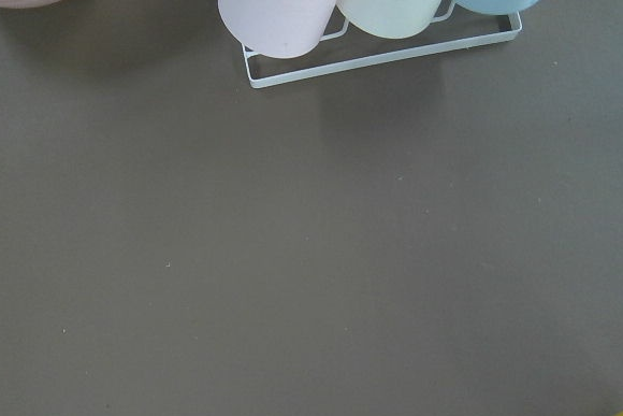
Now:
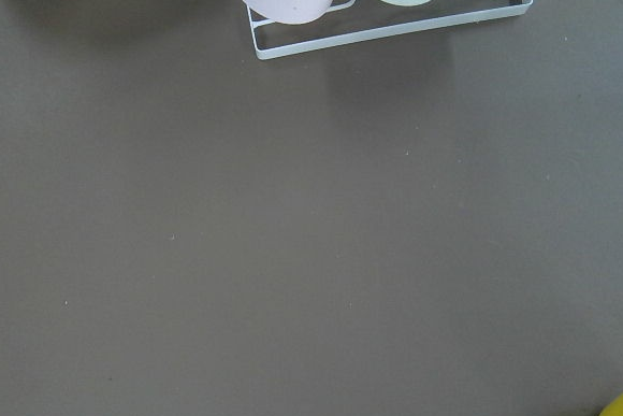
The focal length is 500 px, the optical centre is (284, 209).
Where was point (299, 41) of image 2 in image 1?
[292, 70]
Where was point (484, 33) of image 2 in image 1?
[475, 59]
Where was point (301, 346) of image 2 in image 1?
[298, 373]
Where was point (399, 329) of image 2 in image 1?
[395, 354]
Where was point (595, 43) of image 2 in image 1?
[584, 67]
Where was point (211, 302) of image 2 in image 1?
[208, 330]
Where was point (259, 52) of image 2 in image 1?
[253, 81]
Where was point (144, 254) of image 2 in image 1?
[142, 282]
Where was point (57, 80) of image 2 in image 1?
[55, 111]
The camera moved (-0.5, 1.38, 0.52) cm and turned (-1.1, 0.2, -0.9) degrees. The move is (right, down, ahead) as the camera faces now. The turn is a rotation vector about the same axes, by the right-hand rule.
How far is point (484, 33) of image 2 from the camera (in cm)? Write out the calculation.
Same point in image 1: (475, 59)
Lens distortion: small
Corrected for the turn = (475, 59) rotated by (1.1, -0.2, 0.9) degrees = (477, 52)
Parallax in y = 52 − 33 = 19 px
Pixels from centre = 52 − 209 = -157 px
Depth = (focal length × move down − pixels from centre × move ahead) ÷ parallax = (500 × 1.38 − (-157) × 0.52) ÷ 19 = (690 − (-81.64)) ÷ 19 = 771.64 ÷ 19 = 40.6 cm
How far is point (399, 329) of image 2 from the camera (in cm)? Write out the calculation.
Same point in image 1: (395, 354)
Lens distortion: small
Corrected for the turn = (395, 354) rotated by (1.1, -0.2, 0.9) degrees = (390, 345)
Parallax in y = 345 − 329 = 16 px
Pixels from centre = 345 − 209 = 136 px
Depth = (focal length × move down − pixels from centre × move ahead) ÷ parallax = (500 × 1.38 − 136 × 0.52) ÷ 16 = (690 − 70.72) ÷ 16 = 619.28 ÷ 16 = 38.7 cm
